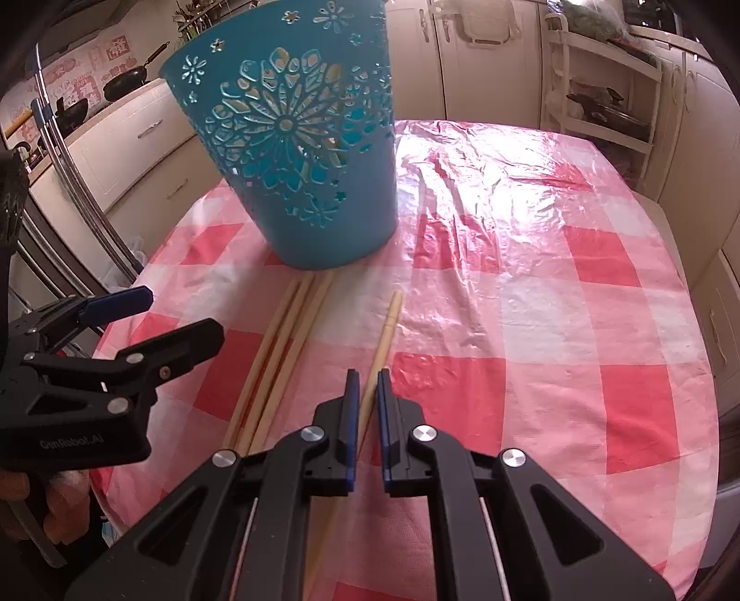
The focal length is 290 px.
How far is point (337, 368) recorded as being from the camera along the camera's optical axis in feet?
0.458

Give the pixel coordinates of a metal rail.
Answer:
[74,185]

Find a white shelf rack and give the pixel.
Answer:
(601,92)

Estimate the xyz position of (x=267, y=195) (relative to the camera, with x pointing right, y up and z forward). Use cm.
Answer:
(-5.4, 6.0, 13.5)

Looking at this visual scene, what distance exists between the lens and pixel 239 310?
177 mm

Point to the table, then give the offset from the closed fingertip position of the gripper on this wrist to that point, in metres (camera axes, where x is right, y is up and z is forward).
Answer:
(578,277), offset (0.129, 0.057, 0.013)

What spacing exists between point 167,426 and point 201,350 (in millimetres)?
79

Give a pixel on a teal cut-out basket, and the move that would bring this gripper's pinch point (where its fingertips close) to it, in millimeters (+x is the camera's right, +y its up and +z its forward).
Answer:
[301,161], offset (-34, 107, -10)

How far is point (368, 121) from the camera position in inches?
4.64

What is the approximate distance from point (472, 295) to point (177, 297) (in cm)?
22.5

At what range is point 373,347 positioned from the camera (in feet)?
0.470

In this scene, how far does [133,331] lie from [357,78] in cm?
25.4

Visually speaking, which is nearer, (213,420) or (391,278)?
(213,420)

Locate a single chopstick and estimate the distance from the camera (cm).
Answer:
[386, 333], 14.6 cm

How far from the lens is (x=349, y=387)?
10.8 cm

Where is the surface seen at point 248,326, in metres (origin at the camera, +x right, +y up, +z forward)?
(-0.076, -0.011, 0.167)

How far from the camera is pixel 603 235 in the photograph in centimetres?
15.6

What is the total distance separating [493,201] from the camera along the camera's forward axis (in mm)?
197

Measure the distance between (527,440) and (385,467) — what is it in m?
0.069

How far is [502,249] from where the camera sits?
0.166m

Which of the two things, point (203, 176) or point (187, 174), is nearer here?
point (187, 174)

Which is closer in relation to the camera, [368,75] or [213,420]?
[368,75]
